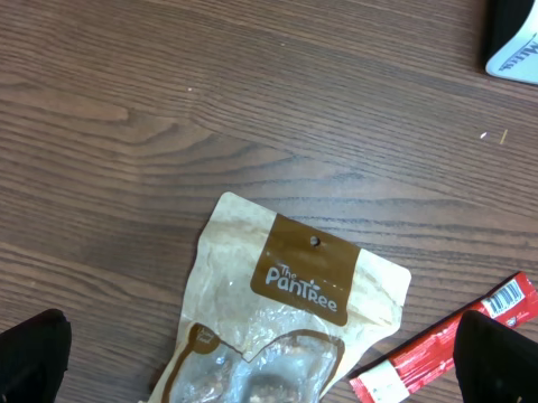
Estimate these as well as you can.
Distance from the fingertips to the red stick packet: two hundred twenty-four millimetres.
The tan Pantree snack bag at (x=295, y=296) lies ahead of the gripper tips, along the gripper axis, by one hundred twenty-three millimetres.
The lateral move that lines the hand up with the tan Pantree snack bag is twenty-six millimetres to the right.
